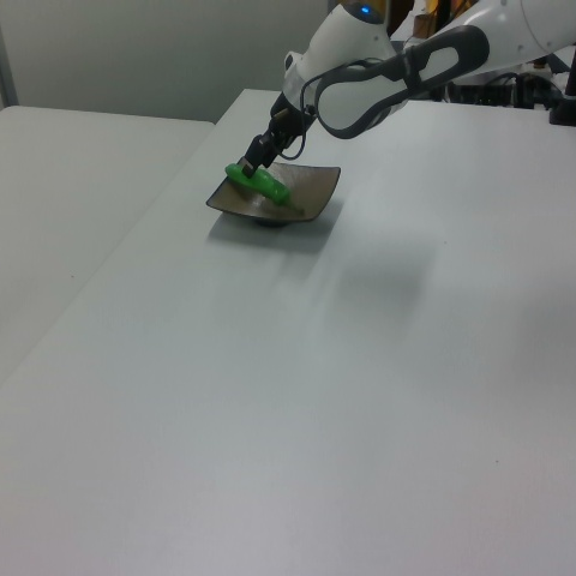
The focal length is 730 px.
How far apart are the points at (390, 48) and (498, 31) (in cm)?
20.2
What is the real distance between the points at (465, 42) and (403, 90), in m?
0.10
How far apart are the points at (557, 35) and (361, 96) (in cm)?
25.5
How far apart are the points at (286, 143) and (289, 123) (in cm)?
8.5
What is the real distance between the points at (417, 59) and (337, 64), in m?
0.17
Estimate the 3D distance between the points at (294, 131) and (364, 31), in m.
0.21
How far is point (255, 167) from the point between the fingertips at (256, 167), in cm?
4.2
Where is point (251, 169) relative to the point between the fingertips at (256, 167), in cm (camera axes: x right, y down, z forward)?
-1.2, 1.1, -4.0
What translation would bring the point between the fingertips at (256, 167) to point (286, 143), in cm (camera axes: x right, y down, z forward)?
5.1, -3.5, -4.8
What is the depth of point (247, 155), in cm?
129.6
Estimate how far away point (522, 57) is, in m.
0.96
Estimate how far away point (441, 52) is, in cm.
97.1
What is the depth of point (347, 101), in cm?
105.3
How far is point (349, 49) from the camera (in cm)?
111.6
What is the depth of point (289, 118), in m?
1.24
